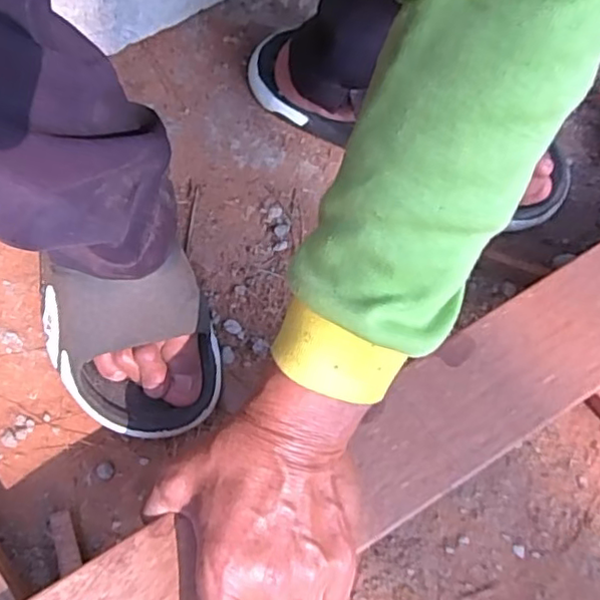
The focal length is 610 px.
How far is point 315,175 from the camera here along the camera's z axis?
503mm

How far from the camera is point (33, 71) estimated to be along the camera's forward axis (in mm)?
220

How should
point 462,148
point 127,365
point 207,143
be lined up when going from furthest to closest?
point 207,143, point 127,365, point 462,148

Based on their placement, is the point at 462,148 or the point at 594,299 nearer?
the point at 462,148

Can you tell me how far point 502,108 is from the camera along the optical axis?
23.3 cm

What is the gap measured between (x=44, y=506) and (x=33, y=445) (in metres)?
0.040

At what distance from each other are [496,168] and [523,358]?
174mm

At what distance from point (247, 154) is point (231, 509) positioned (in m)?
0.299

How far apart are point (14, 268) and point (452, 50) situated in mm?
326

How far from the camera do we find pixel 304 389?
294 mm

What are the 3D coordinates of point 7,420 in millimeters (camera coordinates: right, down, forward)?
(-199, 83, 381)

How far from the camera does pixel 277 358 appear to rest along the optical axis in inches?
11.69

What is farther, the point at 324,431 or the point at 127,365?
the point at 127,365

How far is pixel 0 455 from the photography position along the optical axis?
372mm

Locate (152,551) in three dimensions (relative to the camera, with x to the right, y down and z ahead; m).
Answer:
(-0.078, 0.129, 0.307)

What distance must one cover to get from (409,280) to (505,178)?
50 millimetres

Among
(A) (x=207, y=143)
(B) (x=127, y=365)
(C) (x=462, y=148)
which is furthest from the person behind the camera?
(A) (x=207, y=143)

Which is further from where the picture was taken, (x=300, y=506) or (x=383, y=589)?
(x=383, y=589)

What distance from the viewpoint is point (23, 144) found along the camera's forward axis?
222mm

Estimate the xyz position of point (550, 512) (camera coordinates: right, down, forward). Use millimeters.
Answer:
(139, 126, 419)

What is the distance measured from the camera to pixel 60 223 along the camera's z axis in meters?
0.303

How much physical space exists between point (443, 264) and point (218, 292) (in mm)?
217

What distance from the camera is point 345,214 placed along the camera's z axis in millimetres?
268
